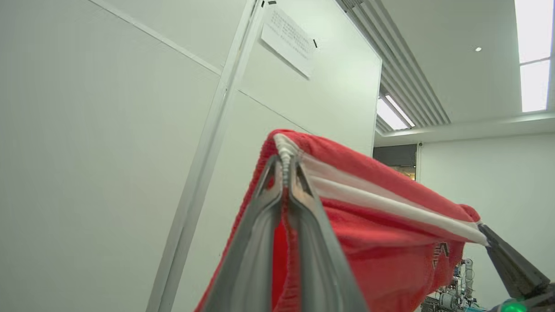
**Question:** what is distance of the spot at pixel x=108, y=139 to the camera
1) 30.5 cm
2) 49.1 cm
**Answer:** 2

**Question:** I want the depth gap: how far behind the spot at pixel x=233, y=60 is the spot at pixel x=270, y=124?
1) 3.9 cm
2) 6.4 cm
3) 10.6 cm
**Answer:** 3

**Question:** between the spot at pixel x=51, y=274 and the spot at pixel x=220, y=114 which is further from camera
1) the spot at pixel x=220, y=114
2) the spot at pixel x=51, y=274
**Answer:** 1

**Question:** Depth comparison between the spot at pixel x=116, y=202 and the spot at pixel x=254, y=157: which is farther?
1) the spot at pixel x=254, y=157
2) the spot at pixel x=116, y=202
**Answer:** 1

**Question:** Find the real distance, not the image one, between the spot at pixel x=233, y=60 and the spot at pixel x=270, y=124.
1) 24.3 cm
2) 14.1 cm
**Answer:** 1

